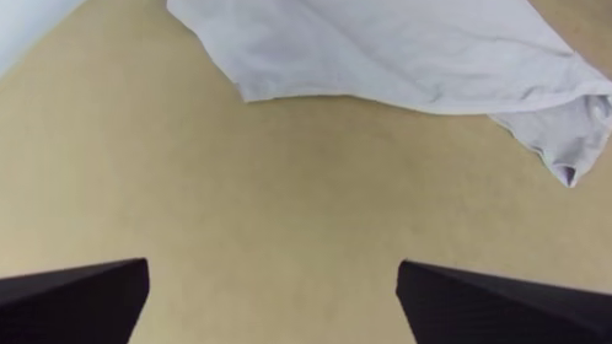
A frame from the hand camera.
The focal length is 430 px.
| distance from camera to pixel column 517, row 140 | 0.332 meters |
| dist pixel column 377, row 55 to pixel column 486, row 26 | 0.126 meters |
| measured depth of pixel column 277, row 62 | 0.393 meters |
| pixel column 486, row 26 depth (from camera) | 0.395 meters |
